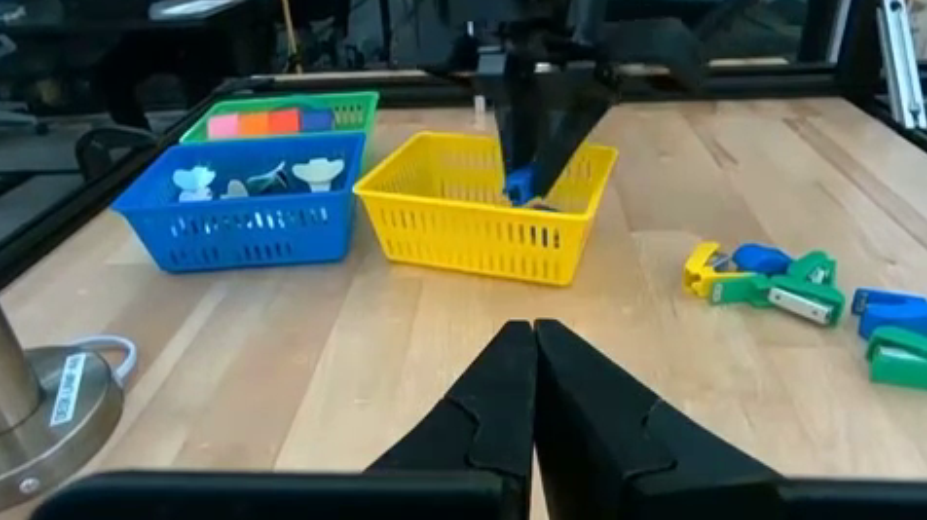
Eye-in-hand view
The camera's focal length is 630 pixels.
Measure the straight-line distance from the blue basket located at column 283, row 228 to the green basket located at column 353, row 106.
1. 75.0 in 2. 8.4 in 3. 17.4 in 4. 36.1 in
2

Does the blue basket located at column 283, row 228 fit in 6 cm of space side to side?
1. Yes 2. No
2

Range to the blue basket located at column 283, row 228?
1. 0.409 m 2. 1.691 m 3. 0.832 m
1

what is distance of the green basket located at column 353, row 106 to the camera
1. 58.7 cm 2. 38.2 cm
1

